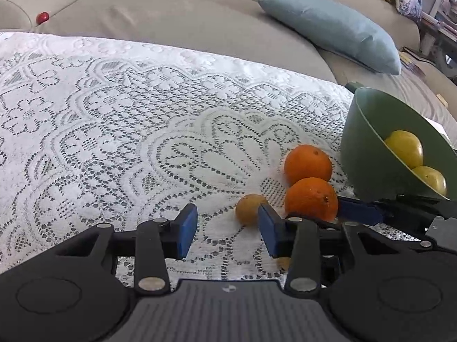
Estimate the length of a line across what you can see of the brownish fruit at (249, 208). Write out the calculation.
Physical span ≈ 2.8 cm
Opposite edges: (241, 225), (257, 194)
Apparent span = sqrt((257 - 241)^2 + (225 - 194)^2) = 35 px
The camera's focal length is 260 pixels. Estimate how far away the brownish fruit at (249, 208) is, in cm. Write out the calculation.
Depth = focal length * physical span / apparent span = 260 * 2.8 / 35 = 20.8 cm
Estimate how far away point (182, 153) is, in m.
0.24
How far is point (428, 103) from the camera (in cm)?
69.8
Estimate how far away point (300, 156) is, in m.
0.23
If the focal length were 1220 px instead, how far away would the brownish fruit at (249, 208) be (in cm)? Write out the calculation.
Depth = focal length * physical span / apparent span = 1220 * 2.8 / 35 = 97.6 cm
